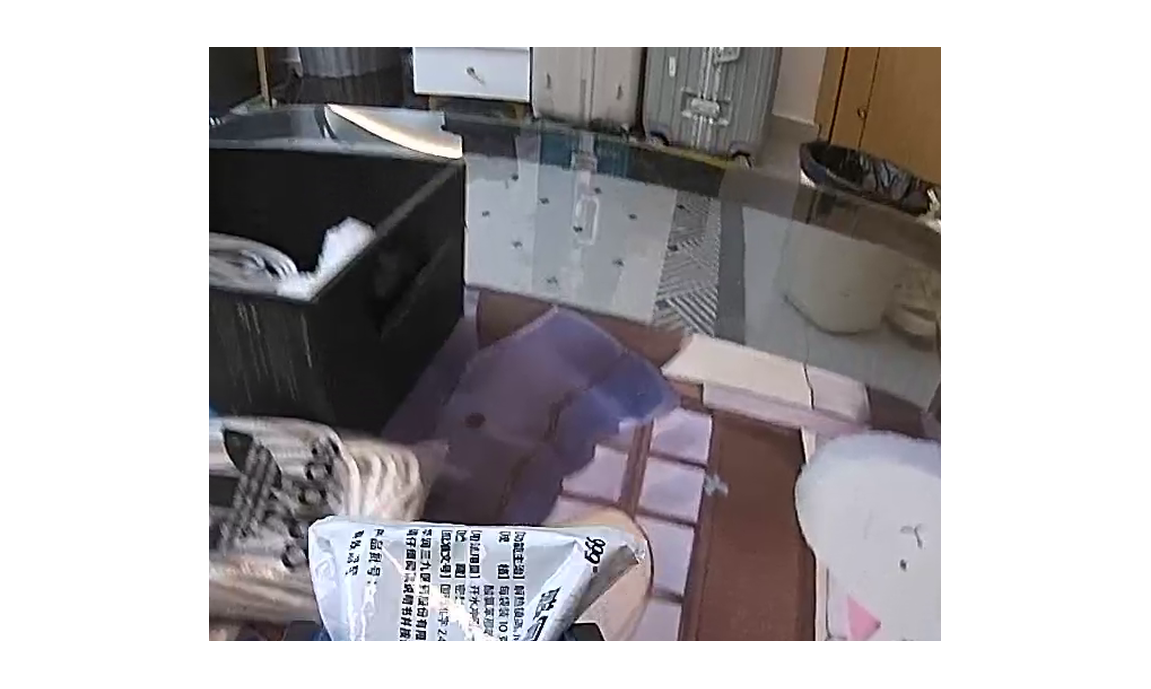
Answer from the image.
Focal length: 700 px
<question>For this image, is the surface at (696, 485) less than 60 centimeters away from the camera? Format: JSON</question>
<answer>{"result": true}</answer>
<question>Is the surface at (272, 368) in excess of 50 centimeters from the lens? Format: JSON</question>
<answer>{"result": false}</answer>
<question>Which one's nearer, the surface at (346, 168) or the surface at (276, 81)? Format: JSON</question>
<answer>{"result": "surface at (346, 168)"}</answer>
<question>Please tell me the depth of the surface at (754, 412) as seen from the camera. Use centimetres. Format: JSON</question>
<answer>{"result_cm": 28.6}</answer>
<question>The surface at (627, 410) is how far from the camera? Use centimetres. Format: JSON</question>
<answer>{"result_cm": 27.6}</answer>
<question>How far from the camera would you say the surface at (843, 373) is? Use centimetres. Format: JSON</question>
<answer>{"result_cm": 32.5}</answer>
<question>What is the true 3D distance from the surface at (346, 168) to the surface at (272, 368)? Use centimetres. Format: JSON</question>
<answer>{"result_cm": 12.2}</answer>
